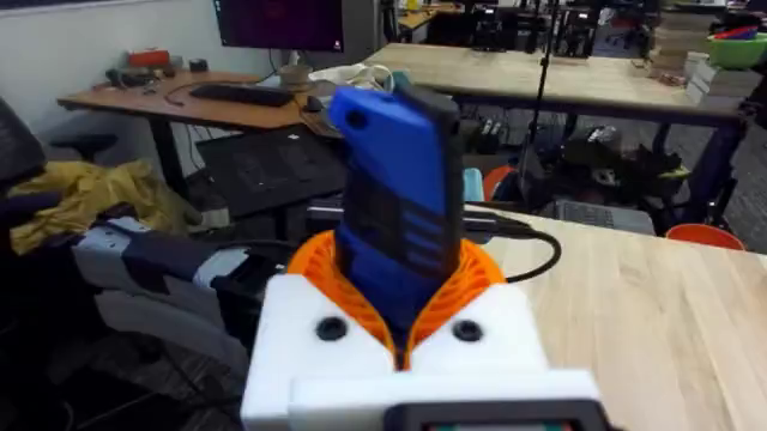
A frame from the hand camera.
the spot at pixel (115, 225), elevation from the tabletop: 17 centimetres
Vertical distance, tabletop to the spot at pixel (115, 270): 14 centimetres
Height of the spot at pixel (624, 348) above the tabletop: 0 centimetres
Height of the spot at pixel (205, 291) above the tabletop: 16 centimetres
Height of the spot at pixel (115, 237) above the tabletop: 16 centimetres
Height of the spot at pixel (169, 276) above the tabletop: 16 centimetres
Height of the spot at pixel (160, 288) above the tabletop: 14 centimetres
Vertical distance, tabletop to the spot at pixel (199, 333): 10 centimetres
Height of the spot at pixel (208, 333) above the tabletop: 10 centimetres
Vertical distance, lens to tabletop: 43 centimetres
